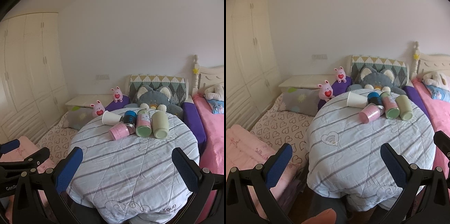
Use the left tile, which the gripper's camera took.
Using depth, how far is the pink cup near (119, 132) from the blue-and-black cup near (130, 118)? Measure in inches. 3.4 inches
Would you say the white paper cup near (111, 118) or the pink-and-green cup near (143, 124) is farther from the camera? the white paper cup
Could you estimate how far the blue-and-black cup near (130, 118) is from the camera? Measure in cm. 47.4 centimeters
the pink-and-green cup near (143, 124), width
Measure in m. 0.060 meters
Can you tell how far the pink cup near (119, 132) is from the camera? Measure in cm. 42.4 centimeters
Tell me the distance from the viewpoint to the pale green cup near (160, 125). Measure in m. 0.409 meters
